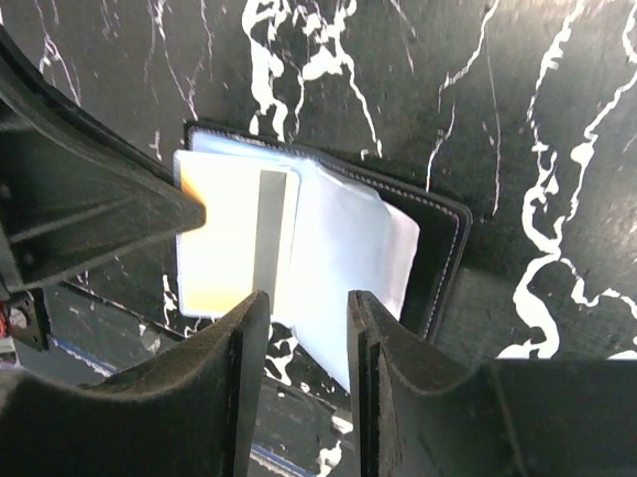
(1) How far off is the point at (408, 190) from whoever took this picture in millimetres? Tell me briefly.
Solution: 194 mm from the camera.
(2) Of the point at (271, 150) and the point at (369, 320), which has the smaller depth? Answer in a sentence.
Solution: The closer one is the point at (369, 320).
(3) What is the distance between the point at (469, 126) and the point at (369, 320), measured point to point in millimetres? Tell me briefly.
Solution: roughly 102 mm
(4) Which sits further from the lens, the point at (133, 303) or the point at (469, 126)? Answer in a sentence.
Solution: The point at (133, 303), it's more distant.
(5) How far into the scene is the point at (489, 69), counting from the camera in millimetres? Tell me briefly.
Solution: About 164 mm from the camera.
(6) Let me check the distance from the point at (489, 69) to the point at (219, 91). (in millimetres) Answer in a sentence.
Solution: They're about 128 mm apart.
